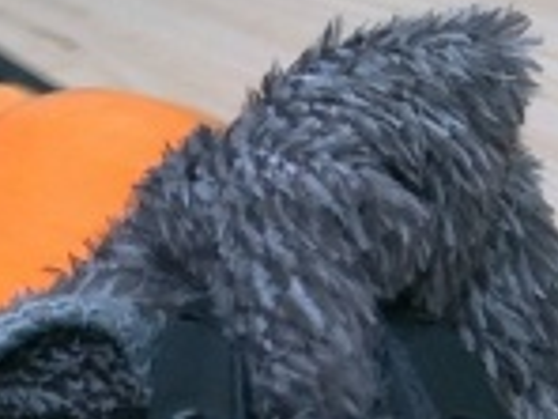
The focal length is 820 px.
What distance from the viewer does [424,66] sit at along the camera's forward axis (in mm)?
97

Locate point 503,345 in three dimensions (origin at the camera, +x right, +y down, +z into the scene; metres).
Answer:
(0.027, 0.017, 0.100)

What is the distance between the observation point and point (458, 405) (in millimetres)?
73

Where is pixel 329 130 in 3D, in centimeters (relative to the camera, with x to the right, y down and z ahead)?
(0.5, -0.9, 9.3)

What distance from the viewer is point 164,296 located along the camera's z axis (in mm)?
89

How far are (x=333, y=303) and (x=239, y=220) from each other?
0.043ft

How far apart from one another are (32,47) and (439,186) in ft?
1.241

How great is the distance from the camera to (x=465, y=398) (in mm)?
74

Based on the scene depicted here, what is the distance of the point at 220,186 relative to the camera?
90 millimetres

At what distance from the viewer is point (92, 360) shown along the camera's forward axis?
9.0 cm

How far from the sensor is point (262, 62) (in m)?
0.382

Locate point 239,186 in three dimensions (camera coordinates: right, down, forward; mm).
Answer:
(-4, -2, 89)

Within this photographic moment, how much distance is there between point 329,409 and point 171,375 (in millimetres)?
16

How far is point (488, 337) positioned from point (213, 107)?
0.887ft

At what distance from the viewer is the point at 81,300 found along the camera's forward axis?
89 mm

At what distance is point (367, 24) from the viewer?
0.393m
